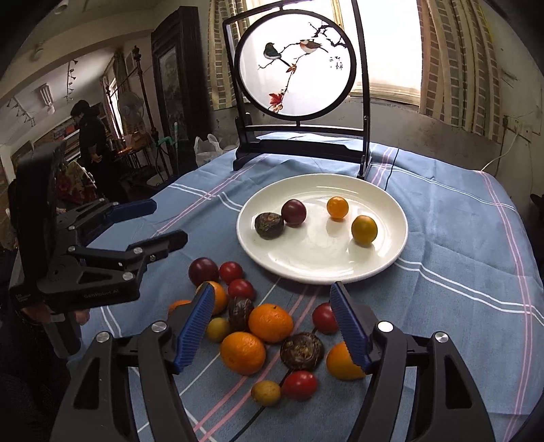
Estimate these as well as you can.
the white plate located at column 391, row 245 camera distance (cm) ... 25
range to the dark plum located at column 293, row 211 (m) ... 0.31
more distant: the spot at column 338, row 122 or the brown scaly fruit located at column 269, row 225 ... spot at column 338, row 122
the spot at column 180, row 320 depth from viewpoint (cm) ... 8
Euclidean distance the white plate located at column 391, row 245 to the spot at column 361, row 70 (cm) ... 35
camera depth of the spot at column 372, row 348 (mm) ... 66
